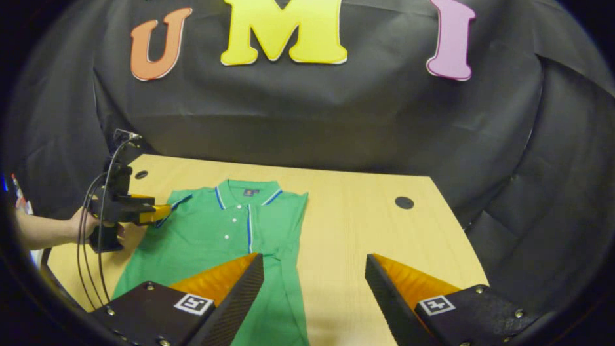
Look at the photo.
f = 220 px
Question: How far into the scene is the table at 353,232, counting from the camera?
Answer: 42.6 cm

Question: Estimate the camera's range to point 306,23.
Answer: 40.3 cm

Question: Estimate the distance that separates point 306,23 and the table at 353,232.
Answer: 58.1 cm

Question: I'm trying to tell which is farther from the camera, point 253,234 or point 472,137.
Answer: point 472,137

Question: quick q: point 277,128 farther from cam than point 320,86?
Answer: yes

Question: Tell me the distance from the viewpoint to point 355,182.
Answer: 59.2 cm

Question: What's the z-distance of point 267,278 from the camera?
Answer: 32.1 cm

Question: Can you measure point 277,128 to point 267,278?
Answer: 44.0 cm

